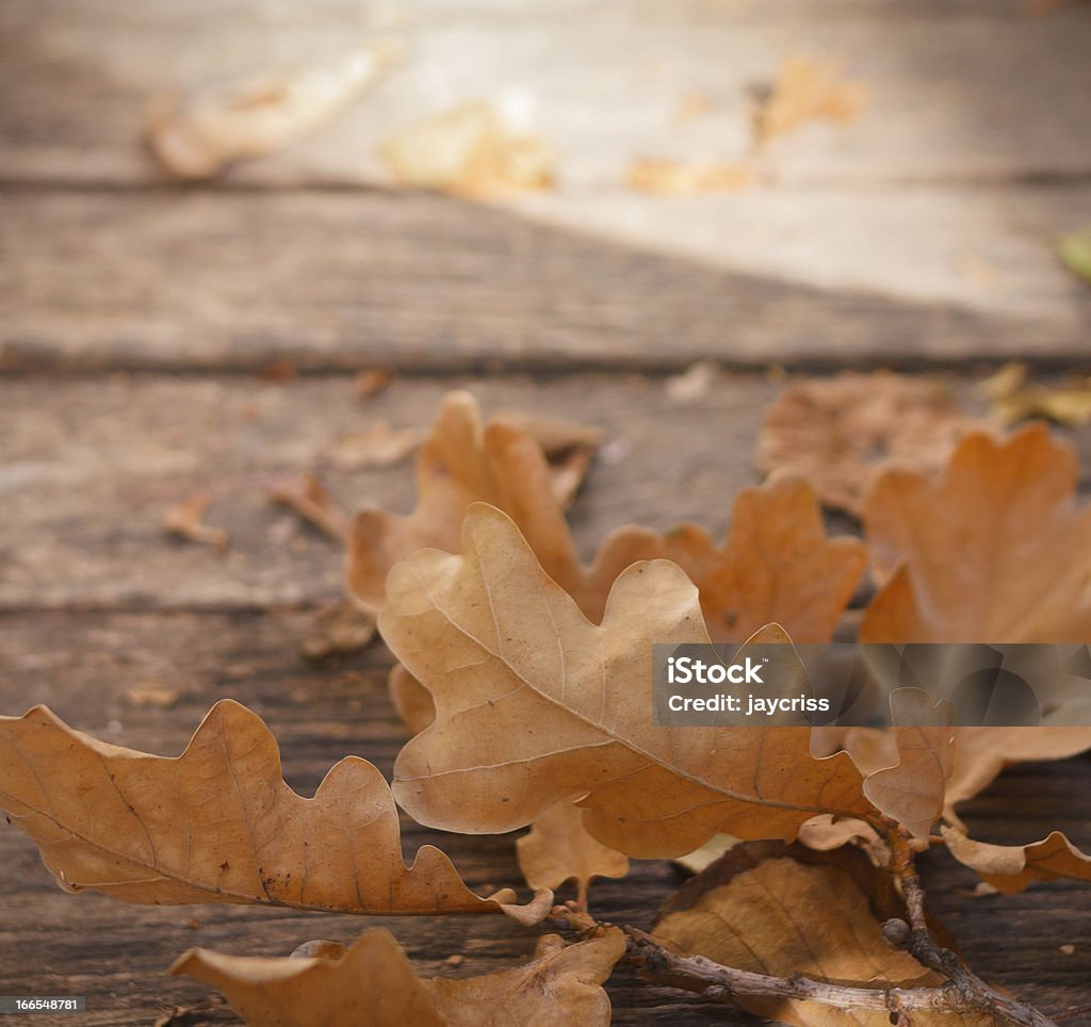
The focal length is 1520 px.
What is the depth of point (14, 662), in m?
0.34
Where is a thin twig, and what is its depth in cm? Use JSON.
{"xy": [776, 985], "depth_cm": 25.6}
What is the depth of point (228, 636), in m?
0.35
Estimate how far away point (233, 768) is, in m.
0.26
